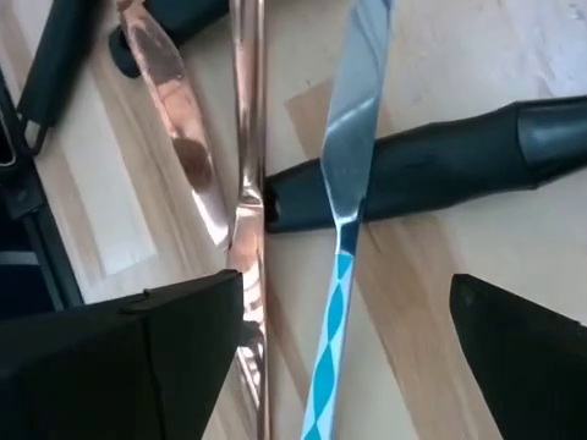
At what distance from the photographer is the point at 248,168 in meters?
0.166

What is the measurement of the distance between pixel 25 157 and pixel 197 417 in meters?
0.199

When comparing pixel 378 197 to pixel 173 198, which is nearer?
pixel 378 197

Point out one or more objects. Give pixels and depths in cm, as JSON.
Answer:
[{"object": "black handle", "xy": [495, 144], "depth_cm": 12.3}]

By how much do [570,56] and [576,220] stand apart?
0.058m

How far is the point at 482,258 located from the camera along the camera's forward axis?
148mm

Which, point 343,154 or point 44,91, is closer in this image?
point 343,154

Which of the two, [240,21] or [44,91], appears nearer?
[240,21]

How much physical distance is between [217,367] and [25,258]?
0.195 metres

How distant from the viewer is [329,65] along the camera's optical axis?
16.4 centimetres

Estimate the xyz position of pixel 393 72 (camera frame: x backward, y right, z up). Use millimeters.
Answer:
(-155, 39, 58)

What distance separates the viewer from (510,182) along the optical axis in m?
0.124

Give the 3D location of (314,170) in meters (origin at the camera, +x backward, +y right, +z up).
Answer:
(-0.152, 0.008, 0.019)

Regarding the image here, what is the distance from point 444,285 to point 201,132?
12.2 cm

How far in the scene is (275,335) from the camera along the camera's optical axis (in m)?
0.179

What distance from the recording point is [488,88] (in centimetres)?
14.4

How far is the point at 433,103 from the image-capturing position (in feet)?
0.494

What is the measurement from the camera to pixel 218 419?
192mm
